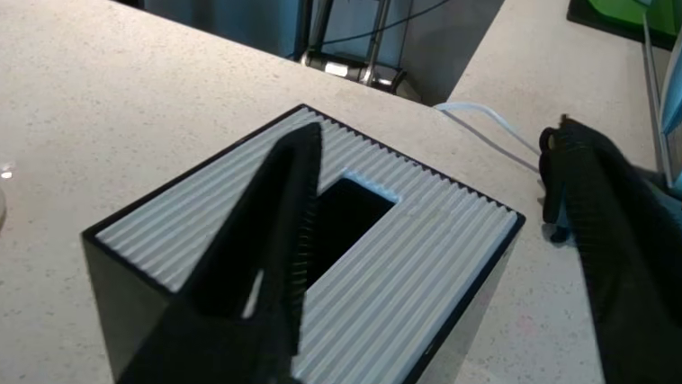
[INFO] pixel column 156, row 347-pixel column 337, row 96 closer to camera: pixel column 156, row 347
[INFO] viewer distance to pixel column 278, row 102: 0.580 m
[INFO] pixel column 370, row 193 depth (from camera): 0.261 m
[INFO] depth to pixel column 12, row 191: 0.448 m
[INFO] depth at pixel column 607, row 183: 0.094 m
[INFO] camera range to pixel column 27, row 96: 0.540 m
